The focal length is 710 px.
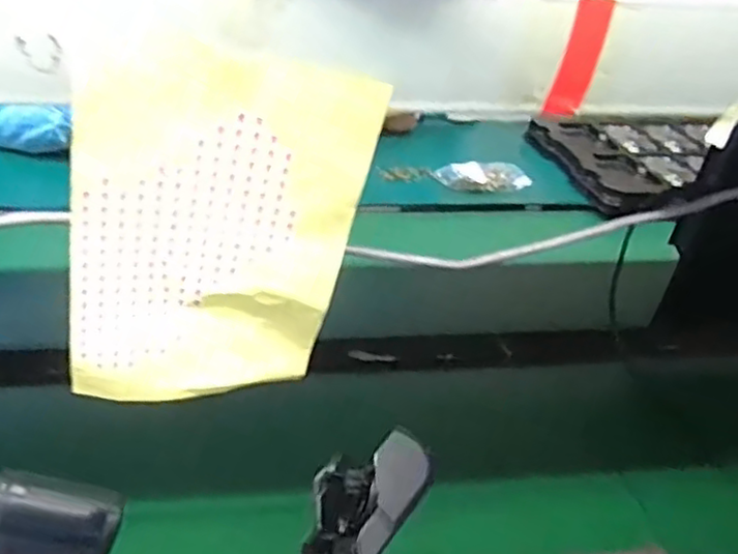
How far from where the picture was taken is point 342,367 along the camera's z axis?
817 millimetres

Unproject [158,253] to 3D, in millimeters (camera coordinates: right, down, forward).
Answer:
(-97, -11, 322)

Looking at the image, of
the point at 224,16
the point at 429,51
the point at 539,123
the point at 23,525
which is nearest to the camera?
the point at 224,16

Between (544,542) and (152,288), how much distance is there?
0.459 meters

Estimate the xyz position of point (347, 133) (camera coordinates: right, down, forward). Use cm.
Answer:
(-1.0, -6.1, 30.4)

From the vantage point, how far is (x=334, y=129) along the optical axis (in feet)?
0.992

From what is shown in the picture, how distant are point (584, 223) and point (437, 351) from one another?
0.383m

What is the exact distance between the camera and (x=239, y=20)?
268 mm

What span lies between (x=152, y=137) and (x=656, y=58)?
0.711 ft

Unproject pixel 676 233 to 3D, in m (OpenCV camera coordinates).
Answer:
(0.355, -0.050, 0.842)

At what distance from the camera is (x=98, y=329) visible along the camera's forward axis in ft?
1.078

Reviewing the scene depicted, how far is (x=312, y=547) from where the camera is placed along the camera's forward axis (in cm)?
41.7

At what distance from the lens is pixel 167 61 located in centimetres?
27.2

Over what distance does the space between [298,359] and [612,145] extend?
1.096 metres

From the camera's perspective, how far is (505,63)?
305 mm

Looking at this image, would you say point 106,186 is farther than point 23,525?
No

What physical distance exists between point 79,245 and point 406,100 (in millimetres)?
155

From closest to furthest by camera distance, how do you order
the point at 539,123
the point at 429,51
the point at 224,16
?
the point at 224,16 → the point at 429,51 → the point at 539,123

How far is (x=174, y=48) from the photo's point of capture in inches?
10.62

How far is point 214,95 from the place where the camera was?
0.938 feet

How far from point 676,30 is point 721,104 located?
1.88 inches

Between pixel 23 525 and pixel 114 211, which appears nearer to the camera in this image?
pixel 114 211
